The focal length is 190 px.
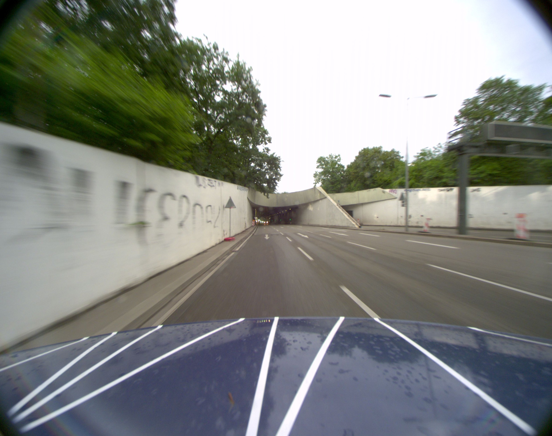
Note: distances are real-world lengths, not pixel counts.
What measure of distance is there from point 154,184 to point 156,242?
152cm

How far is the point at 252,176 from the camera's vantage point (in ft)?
116

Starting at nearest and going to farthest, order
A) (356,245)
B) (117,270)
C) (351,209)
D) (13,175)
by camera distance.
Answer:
(13,175)
(117,270)
(356,245)
(351,209)

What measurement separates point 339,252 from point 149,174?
7.90 meters

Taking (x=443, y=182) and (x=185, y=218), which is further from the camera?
(x=443, y=182)

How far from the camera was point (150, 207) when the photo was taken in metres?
4.88

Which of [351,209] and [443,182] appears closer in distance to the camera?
[443,182]

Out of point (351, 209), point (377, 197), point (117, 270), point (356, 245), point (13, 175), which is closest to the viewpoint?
point (13, 175)

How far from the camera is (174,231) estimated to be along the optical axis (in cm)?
612

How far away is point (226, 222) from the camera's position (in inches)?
542

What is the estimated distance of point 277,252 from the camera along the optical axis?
962cm

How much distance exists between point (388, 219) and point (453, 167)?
12.3 m

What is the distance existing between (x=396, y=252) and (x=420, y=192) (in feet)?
90.4

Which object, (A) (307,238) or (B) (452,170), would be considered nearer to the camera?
(A) (307,238)

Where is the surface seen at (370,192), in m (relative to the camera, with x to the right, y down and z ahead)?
(20.10, -6.08, 41.96)

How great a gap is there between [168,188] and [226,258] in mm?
3971

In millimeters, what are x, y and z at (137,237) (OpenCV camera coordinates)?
(-3153, 383, 4367)

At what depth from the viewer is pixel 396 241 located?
12.1 meters

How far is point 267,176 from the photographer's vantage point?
41849 millimetres

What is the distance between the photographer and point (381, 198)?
3857cm

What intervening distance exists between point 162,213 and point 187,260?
228 centimetres

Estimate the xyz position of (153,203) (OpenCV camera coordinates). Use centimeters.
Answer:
(-320, -42, 500)

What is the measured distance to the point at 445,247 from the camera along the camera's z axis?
9569mm
